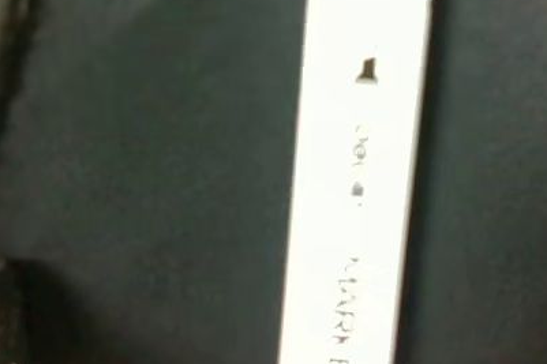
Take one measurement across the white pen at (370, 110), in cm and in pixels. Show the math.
True size ≈ 1.6 cm
Edges: (299, 105), (420, 115)
Size in the image = √((420 - 299)² + (115 - 105)²) = 121 px
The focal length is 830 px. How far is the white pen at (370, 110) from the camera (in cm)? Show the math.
Distance from the camera = focal length · true size / size in the image = 830 · 1.6 / 121 = 11.0 cm
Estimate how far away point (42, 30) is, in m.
0.115
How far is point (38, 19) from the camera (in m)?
0.114
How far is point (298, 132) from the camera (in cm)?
12.0
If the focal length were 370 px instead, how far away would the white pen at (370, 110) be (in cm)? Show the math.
Distance from the camera = focal length · true size / size in the image = 370 · 1.6 / 121 = 4.9 cm
